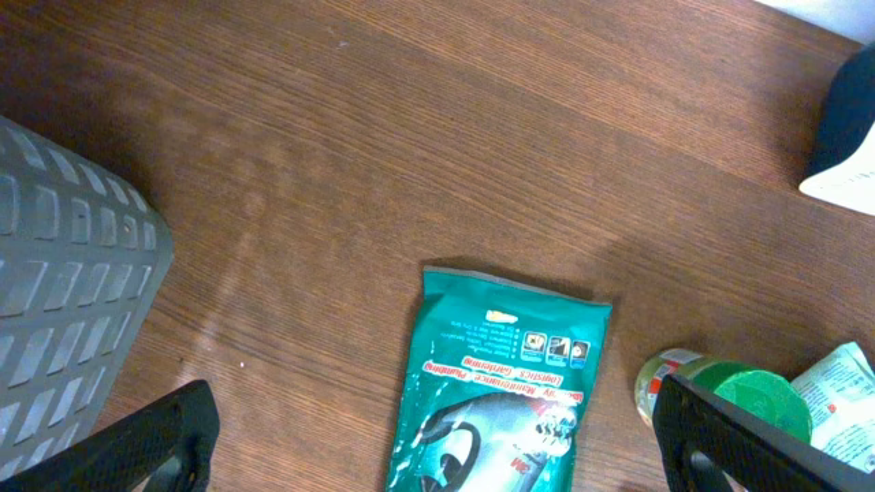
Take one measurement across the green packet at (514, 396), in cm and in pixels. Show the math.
Actual size ≈ 12.9 cm
Edge pixels: (406, 376), (583, 409)
Size in the image = √((583 - 406)² + (409 - 376)²) = 180 px
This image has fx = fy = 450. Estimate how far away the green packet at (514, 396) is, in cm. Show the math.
Distance from the camera = focal length × actual size / size in the image = 450 × 12.9 / 180 = 32.2 cm
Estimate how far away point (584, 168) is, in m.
0.354
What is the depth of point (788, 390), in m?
0.258
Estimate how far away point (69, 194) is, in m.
0.203
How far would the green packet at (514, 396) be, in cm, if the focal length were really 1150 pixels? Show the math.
Distance from the camera = focal length × actual size / size in the image = 1150 × 12.9 / 180 = 82.4 cm
